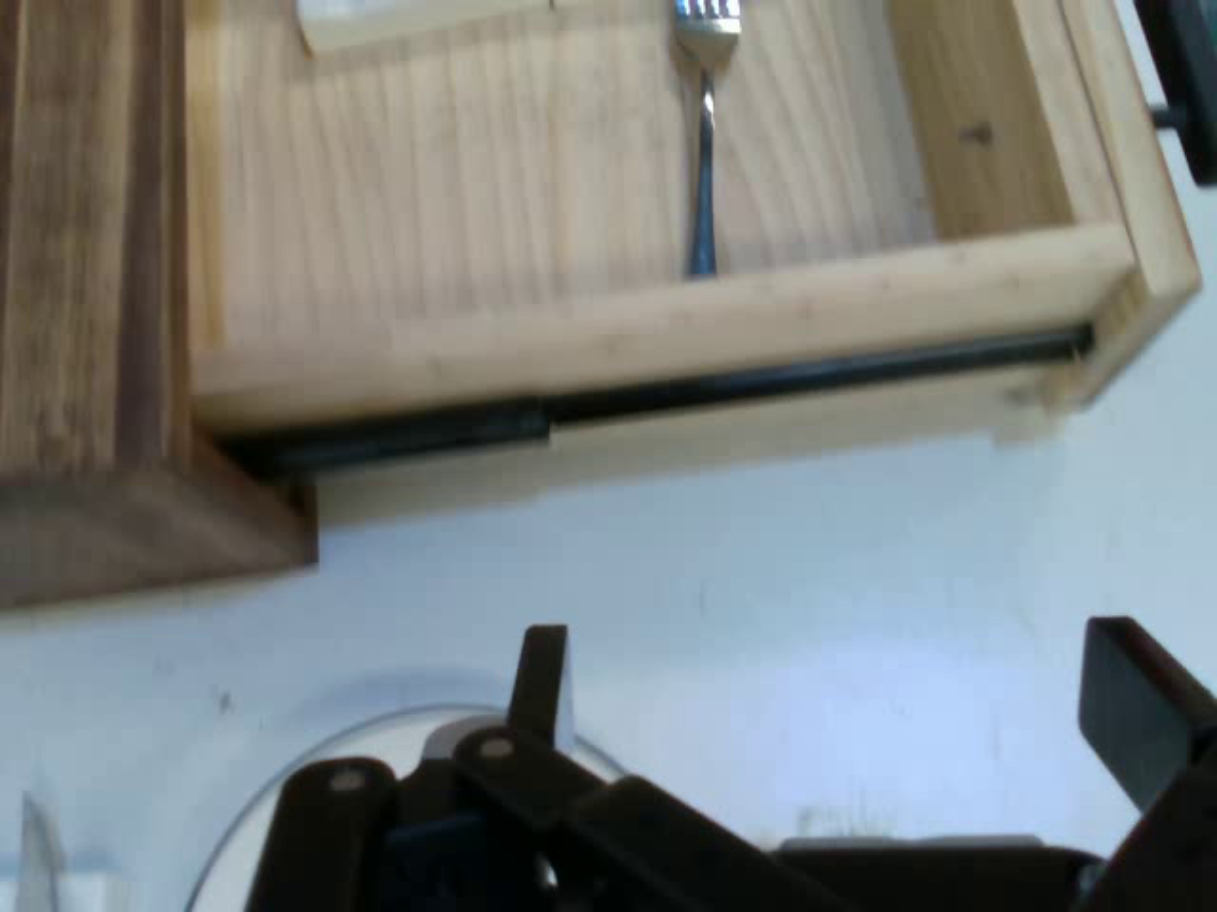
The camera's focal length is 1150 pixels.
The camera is 431 millimeters above the tabletop.
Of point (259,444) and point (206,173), point (259,444) is higher.
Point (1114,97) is 119 millimeters above the tabletop.
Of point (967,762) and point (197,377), point (967,762) is lower.
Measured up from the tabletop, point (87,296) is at 137 millimeters.
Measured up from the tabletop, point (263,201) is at 22 millimeters.
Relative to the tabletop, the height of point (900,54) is 25 millimeters.
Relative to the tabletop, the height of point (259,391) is 117 millimeters.
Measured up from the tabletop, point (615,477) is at 0 millimeters.
